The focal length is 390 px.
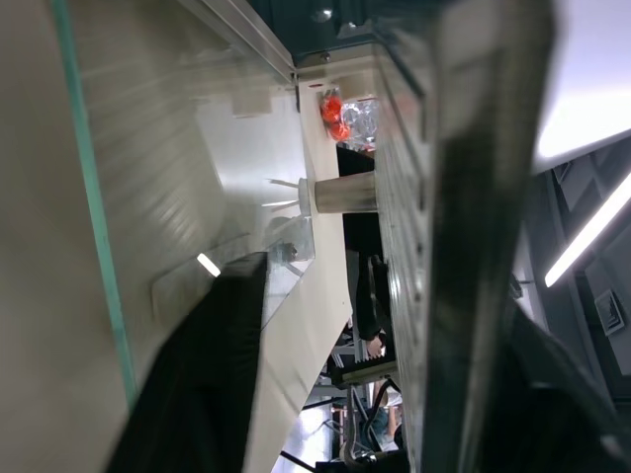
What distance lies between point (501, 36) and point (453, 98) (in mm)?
10

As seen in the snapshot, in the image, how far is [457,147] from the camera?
0.198 feet

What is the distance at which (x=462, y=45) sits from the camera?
0.06 metres

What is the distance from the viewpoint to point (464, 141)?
0.196ft

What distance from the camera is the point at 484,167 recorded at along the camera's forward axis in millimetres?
58

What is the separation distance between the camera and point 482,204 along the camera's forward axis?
60 mm

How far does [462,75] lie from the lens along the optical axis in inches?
2.32

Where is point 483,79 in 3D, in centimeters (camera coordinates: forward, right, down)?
(5.7, 2.5, -2.3)

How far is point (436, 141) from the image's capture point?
0.06 m

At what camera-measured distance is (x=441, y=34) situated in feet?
0.21

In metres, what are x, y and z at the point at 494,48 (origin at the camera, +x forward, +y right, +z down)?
(0.056, 0.026, -0.027)

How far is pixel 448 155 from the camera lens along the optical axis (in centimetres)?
6.1

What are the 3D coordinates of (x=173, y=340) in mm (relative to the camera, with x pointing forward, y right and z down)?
(69, -25, 18)
